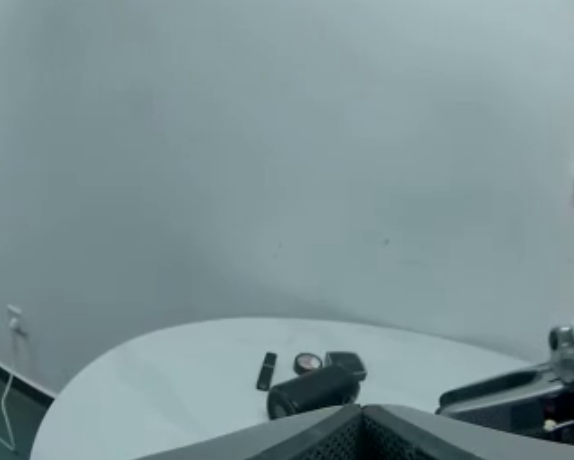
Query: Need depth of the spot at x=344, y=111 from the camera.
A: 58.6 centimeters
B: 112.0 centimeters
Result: A
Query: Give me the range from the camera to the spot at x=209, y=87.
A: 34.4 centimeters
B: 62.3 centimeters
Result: B
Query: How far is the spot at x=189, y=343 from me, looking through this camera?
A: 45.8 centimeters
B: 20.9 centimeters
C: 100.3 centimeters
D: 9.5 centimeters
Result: A
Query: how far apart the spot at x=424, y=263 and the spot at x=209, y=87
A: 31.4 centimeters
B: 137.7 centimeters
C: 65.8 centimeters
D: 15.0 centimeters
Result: C
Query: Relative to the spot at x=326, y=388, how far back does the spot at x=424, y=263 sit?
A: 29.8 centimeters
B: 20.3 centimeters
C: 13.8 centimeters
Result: A
